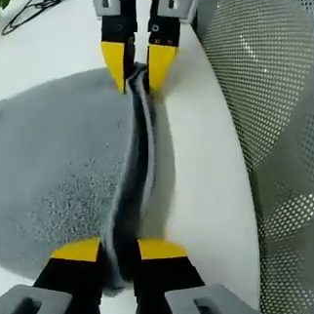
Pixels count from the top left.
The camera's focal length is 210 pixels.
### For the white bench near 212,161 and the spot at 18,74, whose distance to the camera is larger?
spot at 18,74

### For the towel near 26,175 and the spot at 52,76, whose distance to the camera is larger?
spot at 52,76

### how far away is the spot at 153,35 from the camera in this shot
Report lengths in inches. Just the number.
5.4

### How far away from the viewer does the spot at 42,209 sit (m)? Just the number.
0.135

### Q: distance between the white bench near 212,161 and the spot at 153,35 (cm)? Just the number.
10.2

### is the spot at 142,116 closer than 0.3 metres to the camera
yes

